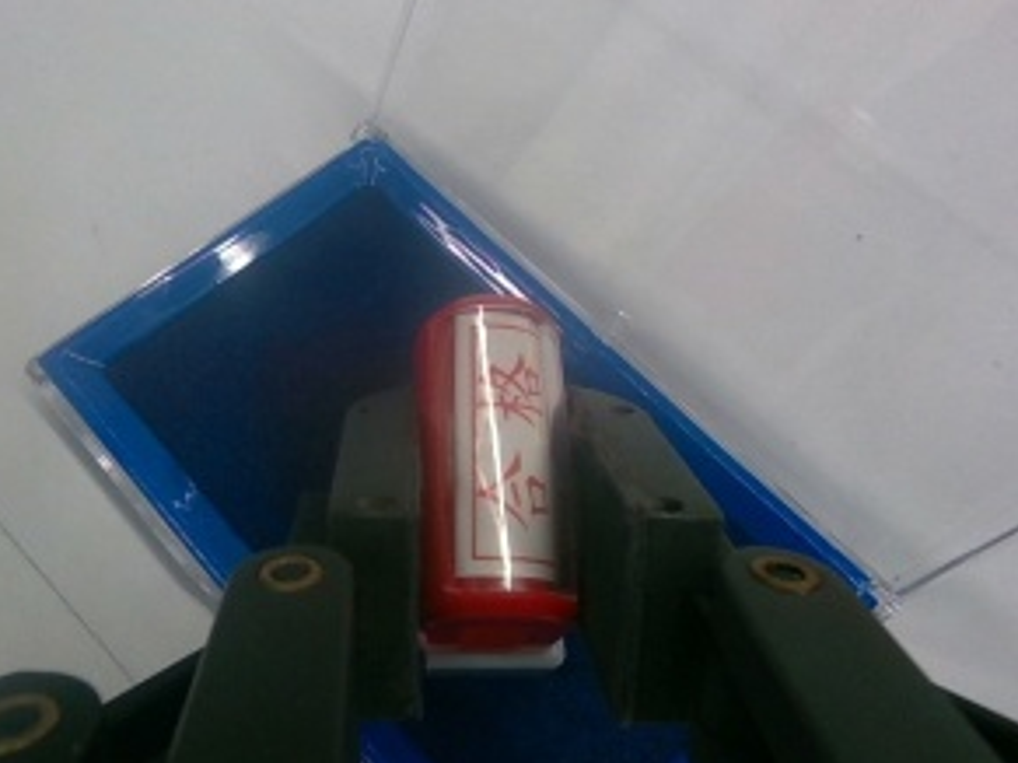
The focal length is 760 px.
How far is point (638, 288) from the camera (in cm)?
17.0
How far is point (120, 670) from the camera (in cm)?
13.4
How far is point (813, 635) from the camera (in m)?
0.062
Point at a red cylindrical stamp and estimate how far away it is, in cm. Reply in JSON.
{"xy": [488, 355], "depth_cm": 9.8}
